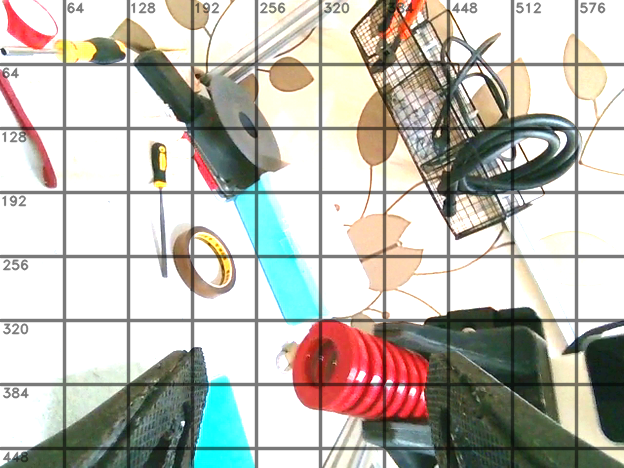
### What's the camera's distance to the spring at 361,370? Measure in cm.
approximately 12.1 centimetres

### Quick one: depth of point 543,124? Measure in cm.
approximately 45.5 centimetres

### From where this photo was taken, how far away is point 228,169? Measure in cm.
approximately 65.2 centimetres

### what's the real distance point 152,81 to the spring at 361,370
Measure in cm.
approximately 60.3 centimetres

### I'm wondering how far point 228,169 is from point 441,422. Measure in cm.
approximately 61.1 centimetres

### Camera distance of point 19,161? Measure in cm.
approximately 34.8 centimetres

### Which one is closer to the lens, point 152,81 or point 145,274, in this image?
point 145,274

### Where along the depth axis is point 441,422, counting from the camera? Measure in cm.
approximately 9.2 centimetres

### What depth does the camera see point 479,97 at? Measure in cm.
approximately 60.1 centimetres

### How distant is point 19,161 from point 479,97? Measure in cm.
approximately 61.0 centimetres

